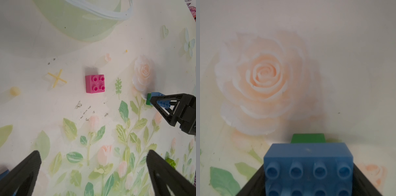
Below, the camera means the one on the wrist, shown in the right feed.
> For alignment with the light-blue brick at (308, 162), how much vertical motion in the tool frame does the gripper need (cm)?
2.1 cm up.
